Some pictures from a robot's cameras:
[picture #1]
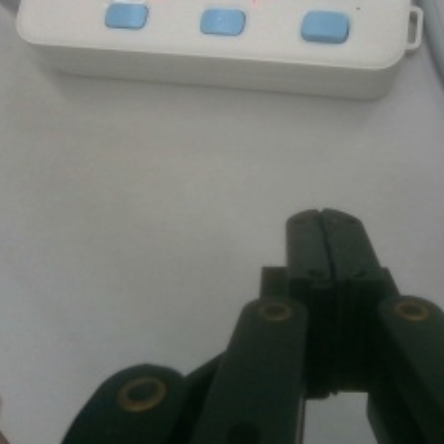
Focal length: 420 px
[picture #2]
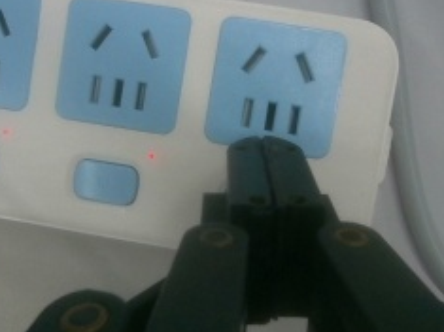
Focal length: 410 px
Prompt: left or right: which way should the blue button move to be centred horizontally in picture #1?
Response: Left

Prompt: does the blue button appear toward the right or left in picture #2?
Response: Left

